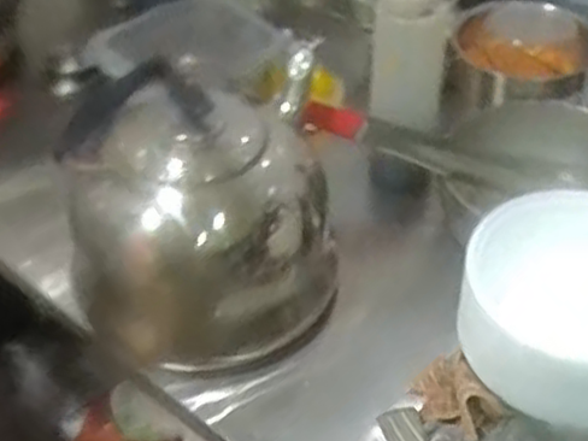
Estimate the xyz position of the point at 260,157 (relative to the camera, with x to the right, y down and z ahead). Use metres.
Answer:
(-0.027, -0.052, 0.692)

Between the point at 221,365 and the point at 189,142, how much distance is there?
0.196 metres

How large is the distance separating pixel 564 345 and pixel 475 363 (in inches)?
3.21

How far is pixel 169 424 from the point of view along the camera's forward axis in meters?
1.325

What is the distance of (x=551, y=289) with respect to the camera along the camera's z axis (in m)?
0.676

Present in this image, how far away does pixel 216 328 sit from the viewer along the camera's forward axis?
2.335 feet

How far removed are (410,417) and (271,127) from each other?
263 mm

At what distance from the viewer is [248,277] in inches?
27.45

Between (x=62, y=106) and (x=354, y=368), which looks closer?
(x=354, y=368)

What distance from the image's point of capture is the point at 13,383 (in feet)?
4.786

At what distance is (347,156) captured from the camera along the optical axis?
1.050m

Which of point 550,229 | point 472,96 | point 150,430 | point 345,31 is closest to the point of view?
point 550,229

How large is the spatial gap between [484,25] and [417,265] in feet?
0.868

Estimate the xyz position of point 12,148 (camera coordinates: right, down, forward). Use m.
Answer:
(-0.359, -0.091, 1.087)

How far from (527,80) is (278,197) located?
34.1 centimetres

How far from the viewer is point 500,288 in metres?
0.667

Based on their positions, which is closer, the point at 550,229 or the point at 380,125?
the point at 550,229

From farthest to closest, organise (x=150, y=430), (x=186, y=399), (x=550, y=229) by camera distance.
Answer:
(x=150, y=430) → (x=186, y=399) → (x=550, y=229)

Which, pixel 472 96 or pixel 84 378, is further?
pixel 84 378

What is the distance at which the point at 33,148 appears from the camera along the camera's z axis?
3.544 feet

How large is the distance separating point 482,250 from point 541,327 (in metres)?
0.084

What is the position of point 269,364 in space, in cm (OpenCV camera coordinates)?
(-2.2, 12.8, 75.3)

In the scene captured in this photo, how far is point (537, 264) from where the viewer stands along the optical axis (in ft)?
2.205
